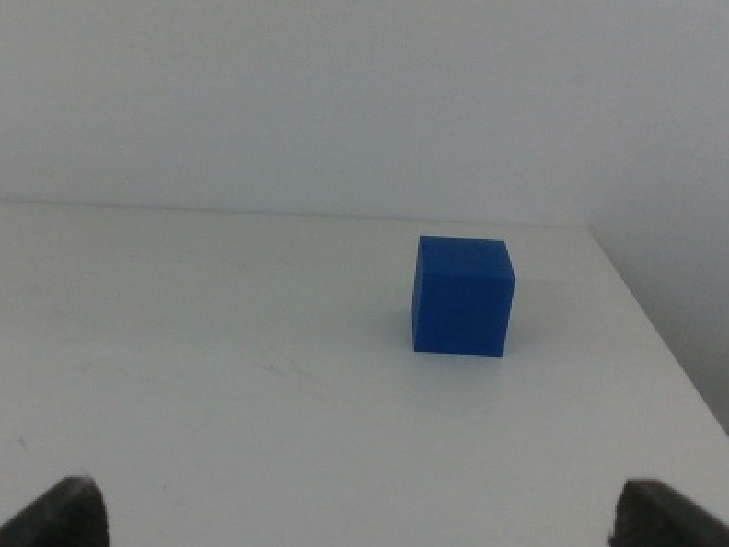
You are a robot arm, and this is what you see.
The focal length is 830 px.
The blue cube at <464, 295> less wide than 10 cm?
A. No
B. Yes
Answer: B. Yes
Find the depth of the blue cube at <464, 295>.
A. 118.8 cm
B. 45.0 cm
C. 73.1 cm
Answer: B. 45.0 cm
